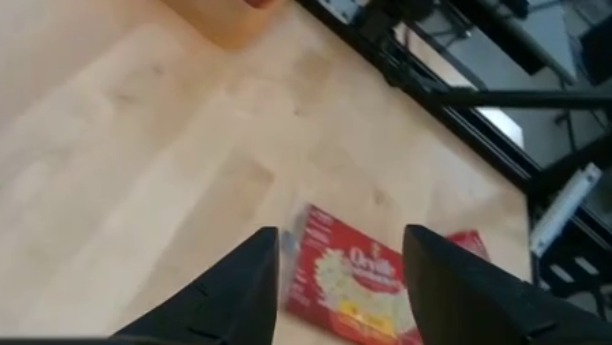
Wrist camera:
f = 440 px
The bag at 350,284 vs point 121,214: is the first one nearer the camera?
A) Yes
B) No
B) No
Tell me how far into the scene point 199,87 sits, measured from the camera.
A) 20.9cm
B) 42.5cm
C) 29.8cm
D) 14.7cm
B) 42.5cm
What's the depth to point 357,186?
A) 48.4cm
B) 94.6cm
A) 48.4cm
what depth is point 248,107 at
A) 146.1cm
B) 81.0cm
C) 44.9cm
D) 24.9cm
C) 44.9cm
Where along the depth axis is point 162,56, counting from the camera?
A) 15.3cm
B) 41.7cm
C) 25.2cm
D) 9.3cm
B) 41.7cm
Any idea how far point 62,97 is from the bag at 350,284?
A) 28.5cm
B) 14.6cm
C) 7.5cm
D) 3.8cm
A) 28.5cm
